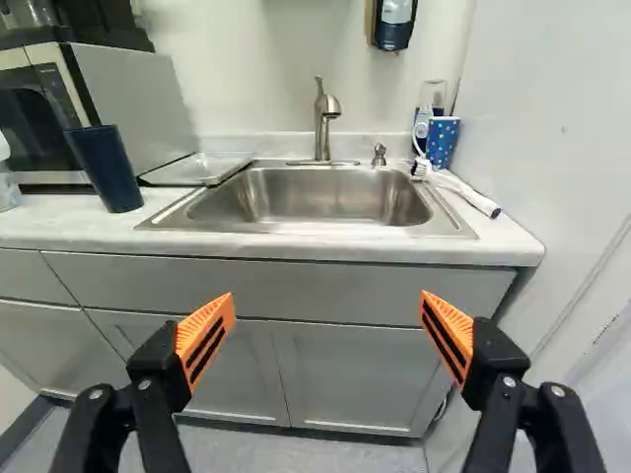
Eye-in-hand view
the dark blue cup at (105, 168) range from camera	45.6 cm
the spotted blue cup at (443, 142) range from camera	68.9 cm
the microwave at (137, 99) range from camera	61.6 cm
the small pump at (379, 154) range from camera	78.1 cm
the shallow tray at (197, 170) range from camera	77.7 cm
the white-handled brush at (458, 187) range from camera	55.4 cm
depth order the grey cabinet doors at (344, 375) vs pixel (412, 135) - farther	pixel (412, 135)
